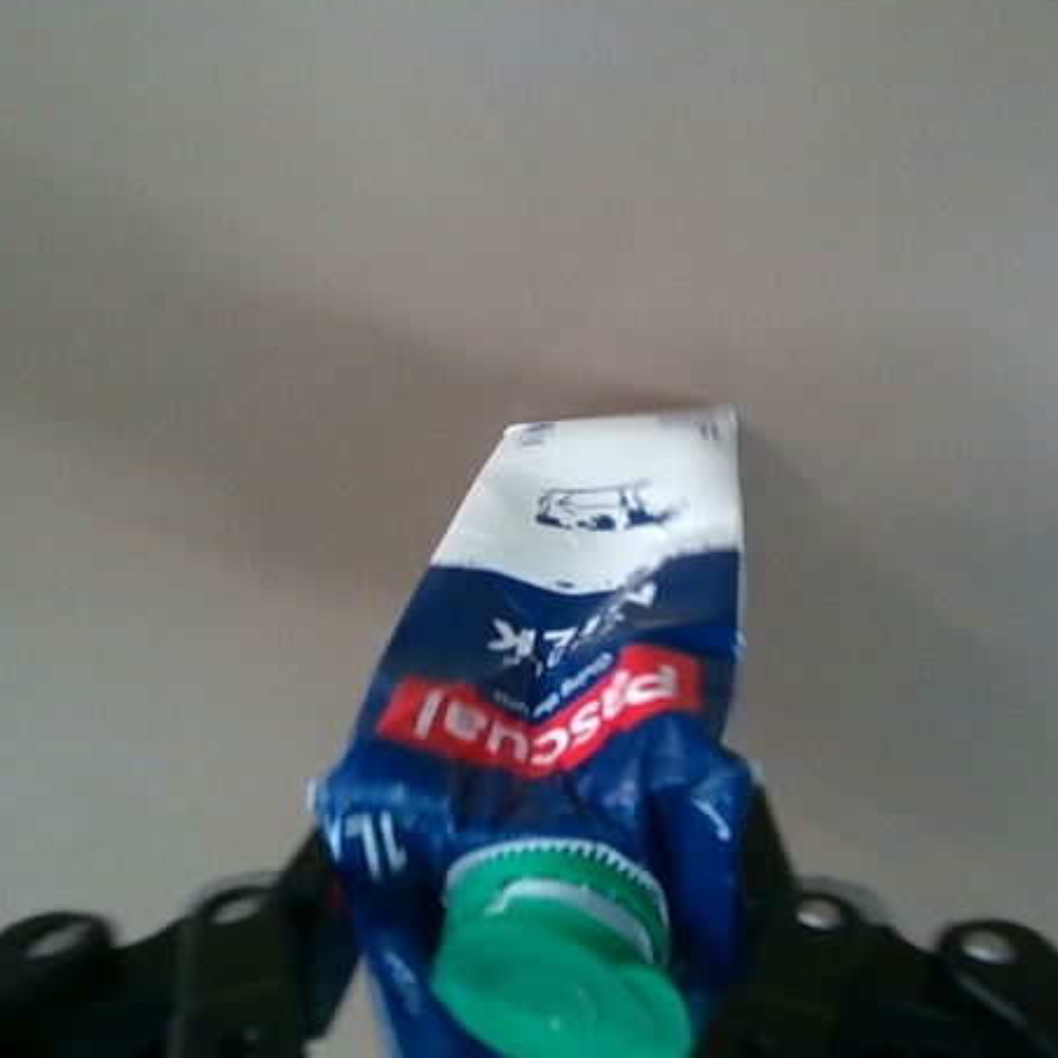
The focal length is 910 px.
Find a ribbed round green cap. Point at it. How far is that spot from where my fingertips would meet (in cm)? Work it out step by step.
Where the fingertips would meet: at (561, 829), depth ≈ 16.4 cm
Ribbed round green cap: at (562, 979), depth ≈ 11.8 cm
Forward = object depth − fingertip depth = 11.8 − 16.4 = -4.6 cm
Right of the fingertips ≈ 0.3 cm
Down from the fingertips ≈ 0.3 cm
Straight-line distance = √(forward² + right² + down²) = √((-4.6)² + 0.3² + 0.3²) = 4.6 cm
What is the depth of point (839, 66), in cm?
25.0
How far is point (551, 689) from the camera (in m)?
0.162
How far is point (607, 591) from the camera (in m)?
0.188
